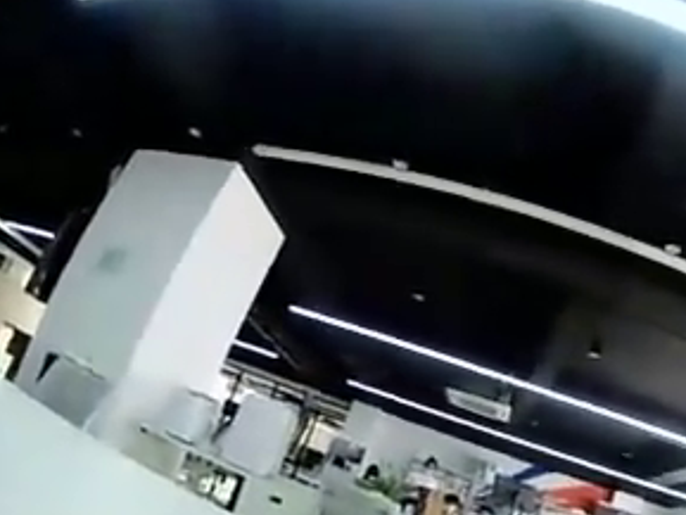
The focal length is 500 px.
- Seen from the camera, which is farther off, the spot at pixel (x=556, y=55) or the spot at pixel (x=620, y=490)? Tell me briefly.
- Farther: the spot at pixel (x=620, y=490)
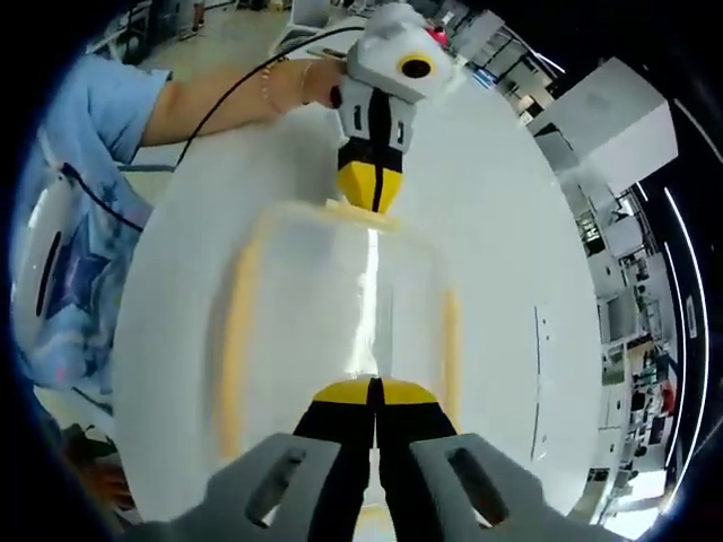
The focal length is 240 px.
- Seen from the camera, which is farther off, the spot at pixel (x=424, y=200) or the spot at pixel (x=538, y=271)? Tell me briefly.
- Farther: the spot at pixel (x=538, y=271)
